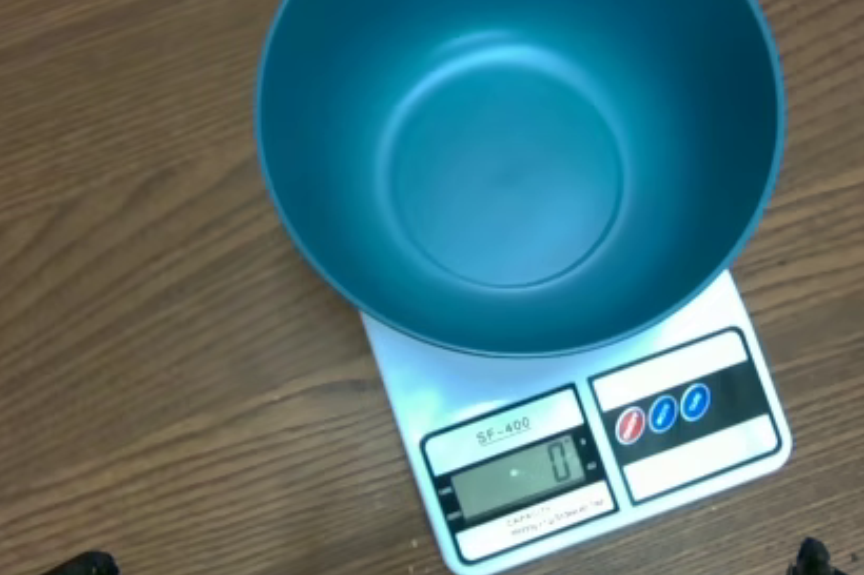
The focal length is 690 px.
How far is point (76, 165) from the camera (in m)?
0.33
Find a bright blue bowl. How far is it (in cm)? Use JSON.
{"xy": [523, 116], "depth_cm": 28.4}
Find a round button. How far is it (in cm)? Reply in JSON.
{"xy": [696, 399], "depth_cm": 28.4}
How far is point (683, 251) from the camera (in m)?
0.24
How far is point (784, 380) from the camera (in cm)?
30.3
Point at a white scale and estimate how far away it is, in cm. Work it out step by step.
Pixel: (565, 445)
Opposite edges: (407, 454), (754, 338)
Apparent span = sqrt((754 - 407)**2 + (454 - 338)**2) = 366 px
Physical span ~ 15.3 cm
Depth = focal length * physical span / apparent span = 690 * 15.3 / 366 = 28.8 cm
